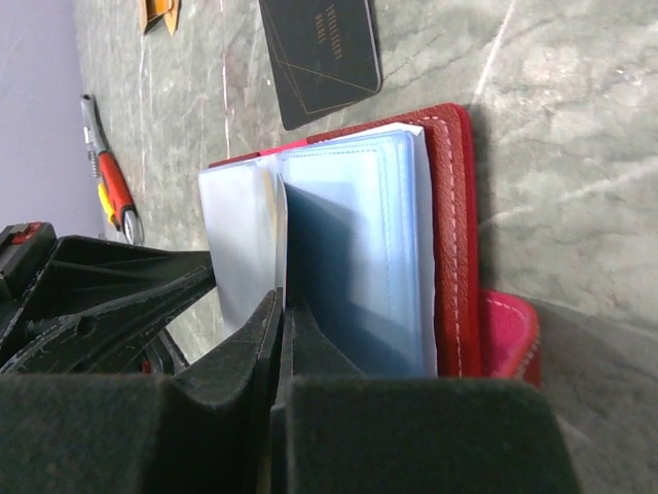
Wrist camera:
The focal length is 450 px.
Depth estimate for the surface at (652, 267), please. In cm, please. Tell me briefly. The estimated depth of the surface at (652, 267) from the camera is 7.5 cm.
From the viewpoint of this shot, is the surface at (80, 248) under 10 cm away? no
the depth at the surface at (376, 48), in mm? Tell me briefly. The camera sees the surface at (376, 48) at a depth of 118 mm.
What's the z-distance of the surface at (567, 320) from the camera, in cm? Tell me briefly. Looking through the camera, the surface at (567, 320) is about 8.8 cm away.
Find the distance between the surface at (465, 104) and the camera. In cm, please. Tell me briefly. The surface at (465, 104) appears at a camera distance of 9.8 cm.
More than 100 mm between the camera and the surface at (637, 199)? no
